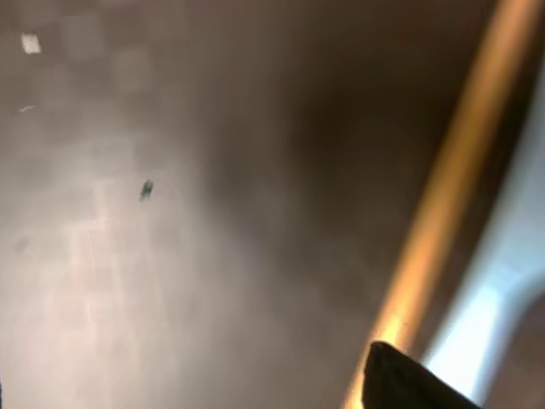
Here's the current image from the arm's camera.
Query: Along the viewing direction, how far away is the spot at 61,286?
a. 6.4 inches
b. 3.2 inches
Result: a.
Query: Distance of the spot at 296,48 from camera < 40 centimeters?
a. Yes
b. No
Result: a.
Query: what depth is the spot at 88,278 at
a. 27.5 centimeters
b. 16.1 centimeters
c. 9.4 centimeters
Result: b.
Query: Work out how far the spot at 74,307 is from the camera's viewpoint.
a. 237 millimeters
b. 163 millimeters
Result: b.
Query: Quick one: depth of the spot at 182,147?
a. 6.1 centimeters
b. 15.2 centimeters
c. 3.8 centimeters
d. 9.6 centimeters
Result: b.
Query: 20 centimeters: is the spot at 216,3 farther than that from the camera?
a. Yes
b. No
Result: b.
